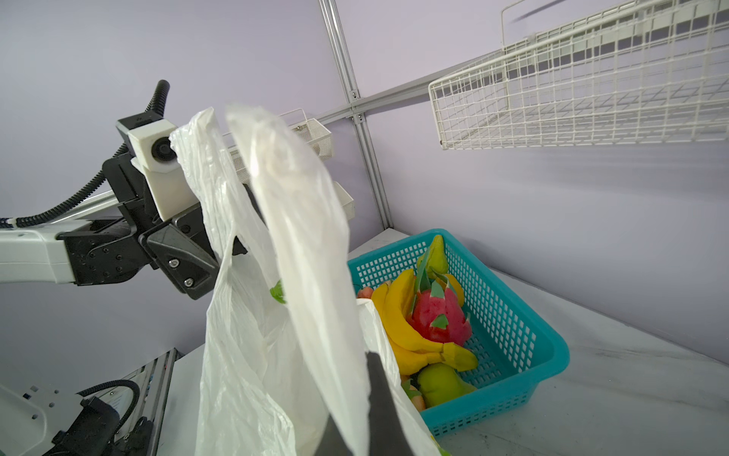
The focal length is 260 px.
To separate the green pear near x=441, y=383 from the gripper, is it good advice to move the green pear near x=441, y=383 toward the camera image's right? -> yes
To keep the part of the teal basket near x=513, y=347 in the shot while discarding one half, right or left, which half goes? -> left
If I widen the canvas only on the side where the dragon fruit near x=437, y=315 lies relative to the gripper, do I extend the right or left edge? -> right
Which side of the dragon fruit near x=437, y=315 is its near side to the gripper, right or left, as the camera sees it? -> left
